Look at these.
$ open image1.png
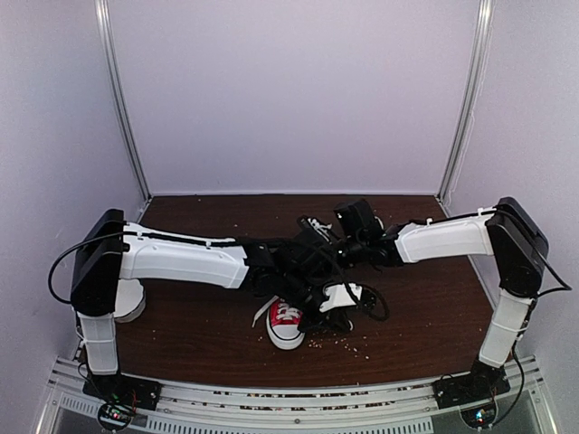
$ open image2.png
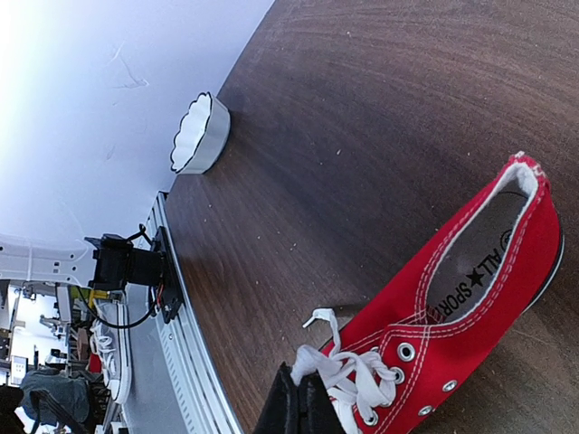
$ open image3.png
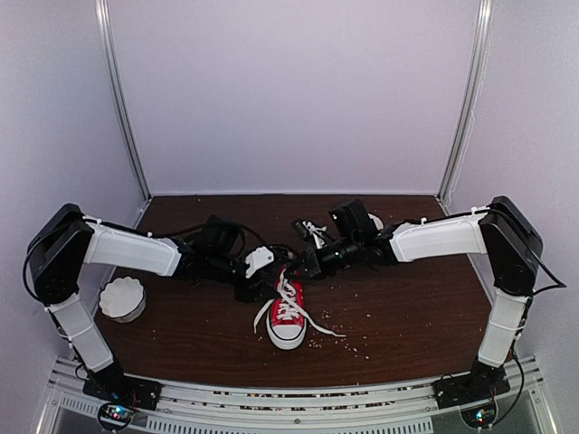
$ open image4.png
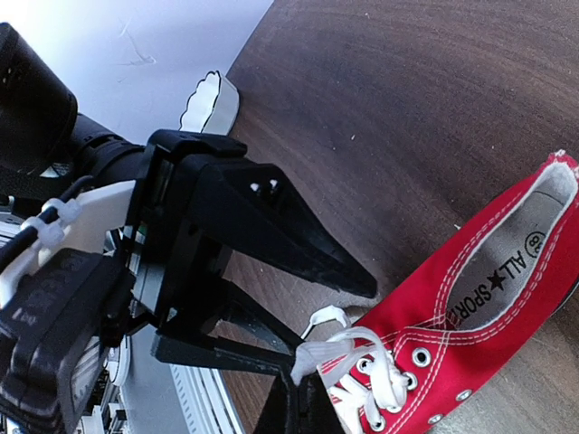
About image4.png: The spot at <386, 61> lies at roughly 24.1 centimetres from the camera.
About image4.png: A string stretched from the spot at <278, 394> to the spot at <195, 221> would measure 6.4 centimetres.
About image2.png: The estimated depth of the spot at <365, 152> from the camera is 24.8 centimetres.
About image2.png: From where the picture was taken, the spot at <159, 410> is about 43.5 centimetres away.
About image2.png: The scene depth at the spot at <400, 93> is 23.3 centimetres.
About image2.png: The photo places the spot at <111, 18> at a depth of 40.8 centimetres.
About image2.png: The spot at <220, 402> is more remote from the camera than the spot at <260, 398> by 4.6 centimetres.
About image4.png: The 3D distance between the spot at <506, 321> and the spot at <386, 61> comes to 22.9 centimetres.
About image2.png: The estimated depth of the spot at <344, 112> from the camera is 27.7 centimetres.
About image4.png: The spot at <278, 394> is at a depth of 7.3 centimetres.
